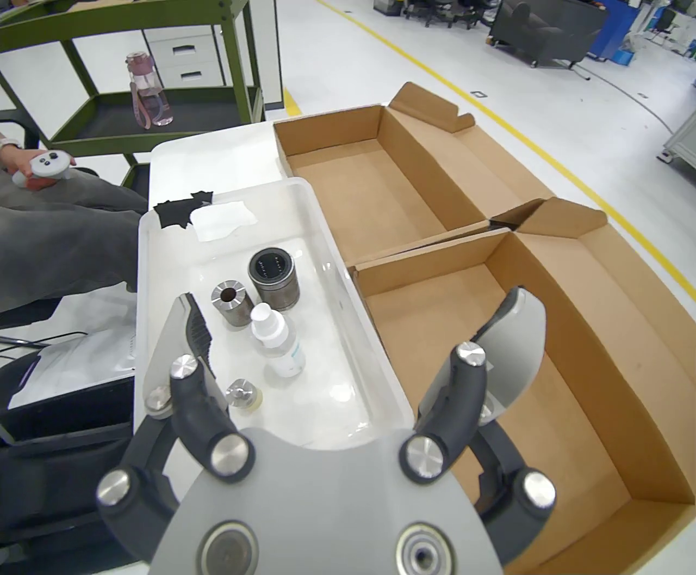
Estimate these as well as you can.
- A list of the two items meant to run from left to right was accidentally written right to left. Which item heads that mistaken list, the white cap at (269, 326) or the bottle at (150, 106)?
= the white cap
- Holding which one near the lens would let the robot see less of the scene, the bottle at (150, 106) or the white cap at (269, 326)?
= the bottle
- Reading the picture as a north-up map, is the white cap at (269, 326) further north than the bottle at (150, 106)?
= no
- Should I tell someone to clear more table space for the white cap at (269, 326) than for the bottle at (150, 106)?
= no
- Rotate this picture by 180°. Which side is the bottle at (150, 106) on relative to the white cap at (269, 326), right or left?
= right
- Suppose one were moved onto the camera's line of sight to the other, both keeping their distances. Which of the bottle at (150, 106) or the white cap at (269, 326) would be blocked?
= the bottle
